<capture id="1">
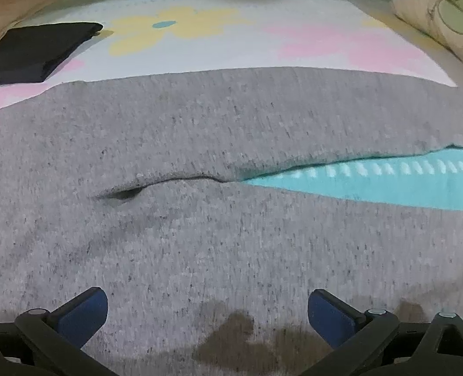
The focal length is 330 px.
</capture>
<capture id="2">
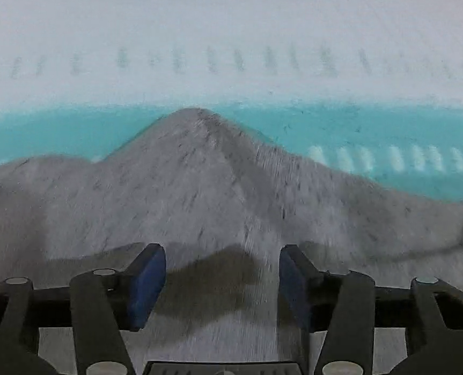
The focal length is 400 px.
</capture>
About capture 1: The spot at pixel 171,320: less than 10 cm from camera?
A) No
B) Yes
A)
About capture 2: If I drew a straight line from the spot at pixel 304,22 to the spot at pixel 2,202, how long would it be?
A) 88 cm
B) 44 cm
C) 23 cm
C)
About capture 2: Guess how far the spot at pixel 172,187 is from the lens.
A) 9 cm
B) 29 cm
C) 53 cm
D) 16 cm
D)
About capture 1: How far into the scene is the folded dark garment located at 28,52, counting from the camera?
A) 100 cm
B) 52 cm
B)
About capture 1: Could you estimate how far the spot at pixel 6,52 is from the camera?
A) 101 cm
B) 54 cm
B)
